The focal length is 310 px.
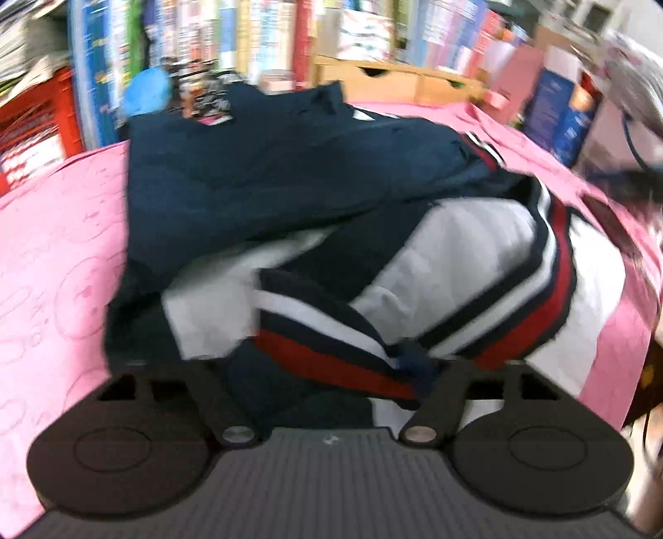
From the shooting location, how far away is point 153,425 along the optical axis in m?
0.05

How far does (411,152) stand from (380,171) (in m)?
0.07

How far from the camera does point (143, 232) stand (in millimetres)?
171

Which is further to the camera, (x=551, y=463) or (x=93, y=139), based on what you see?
(x=93, y=139)

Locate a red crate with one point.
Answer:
[37,125]

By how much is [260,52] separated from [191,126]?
23.2cm

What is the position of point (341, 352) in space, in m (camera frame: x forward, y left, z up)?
(0.129, -0.004, -0.036)

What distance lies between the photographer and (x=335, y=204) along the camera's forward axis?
217mm

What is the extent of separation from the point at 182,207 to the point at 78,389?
0.434 feet

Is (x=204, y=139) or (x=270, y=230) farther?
(x=204, y=139)

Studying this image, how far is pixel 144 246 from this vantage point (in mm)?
168

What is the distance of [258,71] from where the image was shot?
40.9cm

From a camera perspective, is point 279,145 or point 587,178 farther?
point 587,178

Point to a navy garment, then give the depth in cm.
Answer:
[265,174], 23.9 cm

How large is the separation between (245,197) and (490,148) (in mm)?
342

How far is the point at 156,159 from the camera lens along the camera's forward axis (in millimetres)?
208

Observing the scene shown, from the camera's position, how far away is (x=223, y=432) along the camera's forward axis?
58 mm

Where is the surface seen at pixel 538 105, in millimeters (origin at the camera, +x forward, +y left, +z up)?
(497, -453, 355)

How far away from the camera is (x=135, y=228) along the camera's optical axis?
174 mm

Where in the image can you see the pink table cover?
[54,249]
